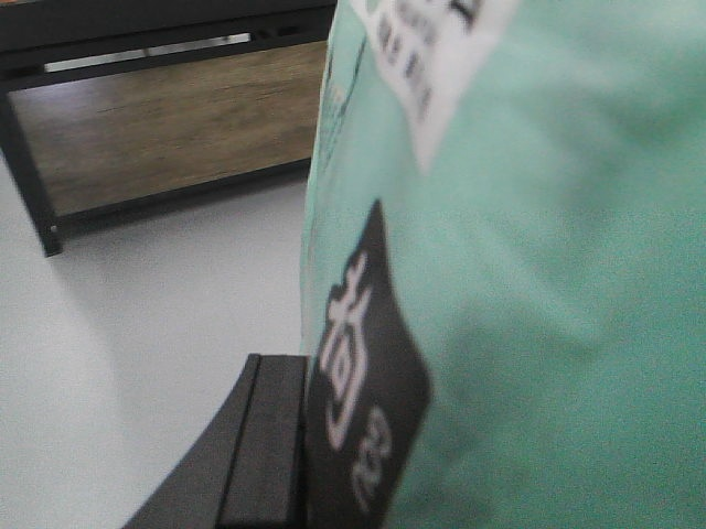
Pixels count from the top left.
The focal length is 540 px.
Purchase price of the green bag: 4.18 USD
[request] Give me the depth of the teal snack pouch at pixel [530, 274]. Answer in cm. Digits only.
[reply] 6.2
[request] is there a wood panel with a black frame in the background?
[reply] Yes, there's a black-framed wood panel at the upper left.
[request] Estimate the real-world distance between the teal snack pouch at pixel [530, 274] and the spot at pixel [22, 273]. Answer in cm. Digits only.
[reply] 182.7
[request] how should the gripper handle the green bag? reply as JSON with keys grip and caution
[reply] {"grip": "gentle, even squeeze", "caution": "the surface looks thin and flexible, so avoid crushing or tearing it"}
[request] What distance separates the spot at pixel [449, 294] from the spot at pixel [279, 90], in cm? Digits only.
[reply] 167.5
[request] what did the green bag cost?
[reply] The green bag cost 4.18 USD.
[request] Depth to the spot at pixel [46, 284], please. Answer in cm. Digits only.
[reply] 156.4
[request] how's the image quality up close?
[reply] Soft and grainy, with blurry print.
